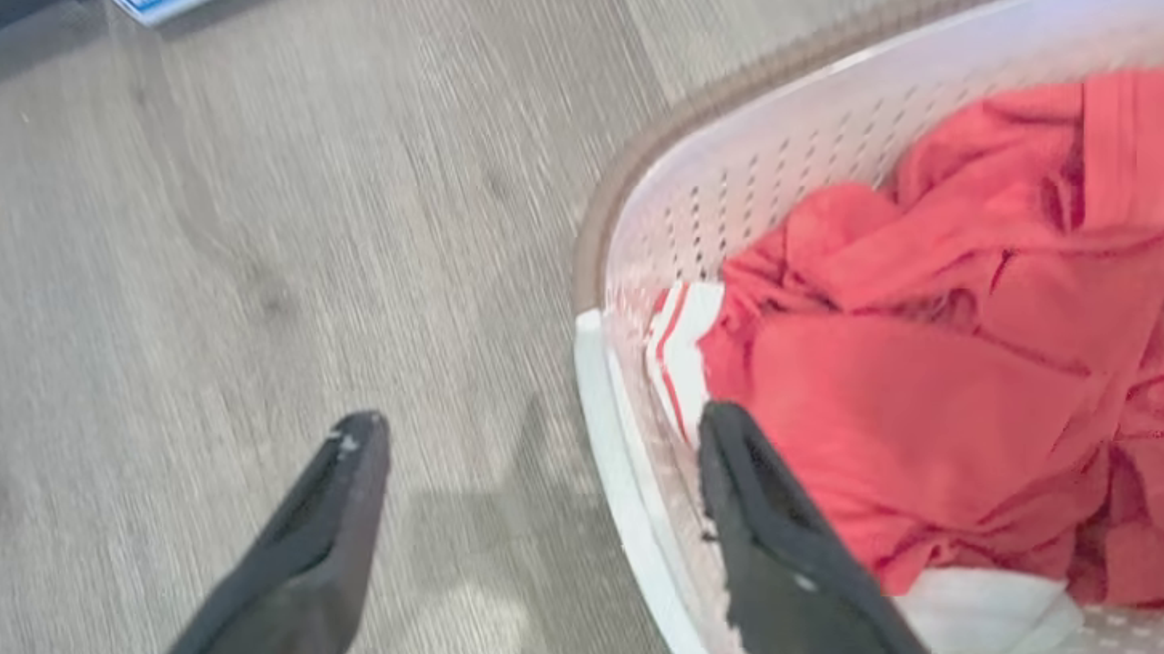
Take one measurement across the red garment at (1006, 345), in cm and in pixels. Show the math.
Physical size ≈ 19.6 cm
Edges: (935, 129), (1091, 601)
Size in pixels = √((1091 - 935)² + (601 - 129)²) = 497 px
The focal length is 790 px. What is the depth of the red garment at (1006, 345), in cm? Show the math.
Depth = focal length · physical size / size in pixels = 790 · 19.6 / 497 = 31.2 cm
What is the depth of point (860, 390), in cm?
31.0
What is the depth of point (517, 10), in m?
0.44
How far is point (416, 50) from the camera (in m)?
0.45
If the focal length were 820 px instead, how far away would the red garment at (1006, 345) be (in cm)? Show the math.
Depth = focal length · physical size / size in pixels = 820 · 19.6 / 497 = 32.3 cm
